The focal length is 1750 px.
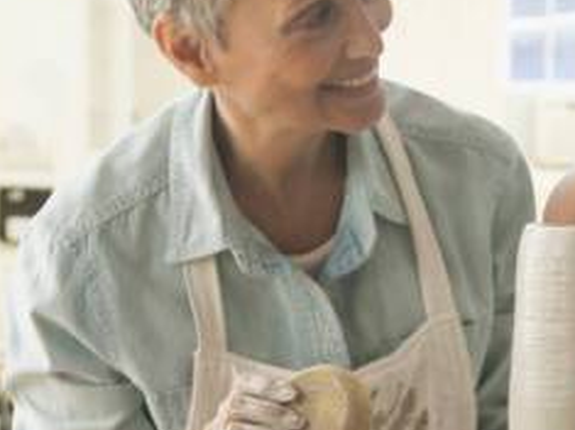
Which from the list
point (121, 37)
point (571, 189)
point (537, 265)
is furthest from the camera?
point (121, 37)

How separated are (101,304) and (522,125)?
7933 millimetres

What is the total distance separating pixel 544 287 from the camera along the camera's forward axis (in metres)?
1.37

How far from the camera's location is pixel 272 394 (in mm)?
1483

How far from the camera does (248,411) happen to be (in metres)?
1.49

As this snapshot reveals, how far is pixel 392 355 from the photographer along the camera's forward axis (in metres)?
1.90

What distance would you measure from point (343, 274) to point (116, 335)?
255 mm

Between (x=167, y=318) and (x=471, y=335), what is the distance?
0.35 meters

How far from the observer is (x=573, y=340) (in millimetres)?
1359

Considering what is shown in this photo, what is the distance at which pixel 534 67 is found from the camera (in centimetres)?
980

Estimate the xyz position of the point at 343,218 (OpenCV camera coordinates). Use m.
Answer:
(0.06, 0.00, 1.94)

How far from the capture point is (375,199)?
193 centimetres

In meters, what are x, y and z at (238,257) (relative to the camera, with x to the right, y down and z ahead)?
(-0.05, 0.05, 1.87)

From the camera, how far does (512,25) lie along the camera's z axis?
981cm

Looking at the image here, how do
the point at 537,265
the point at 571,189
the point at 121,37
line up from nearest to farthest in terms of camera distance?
the point at 537,265 → the point at 571,189 → the point at 121,37

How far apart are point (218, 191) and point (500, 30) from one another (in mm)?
8060

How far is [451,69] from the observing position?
9.84m

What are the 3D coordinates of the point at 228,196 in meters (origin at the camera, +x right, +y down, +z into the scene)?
(-0.06, -0.02, 1.89)

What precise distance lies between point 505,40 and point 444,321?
802 centimetres

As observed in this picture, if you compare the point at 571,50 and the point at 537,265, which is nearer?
the point at 537,265

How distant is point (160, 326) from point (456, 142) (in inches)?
16.3

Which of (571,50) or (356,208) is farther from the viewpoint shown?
(571,50)
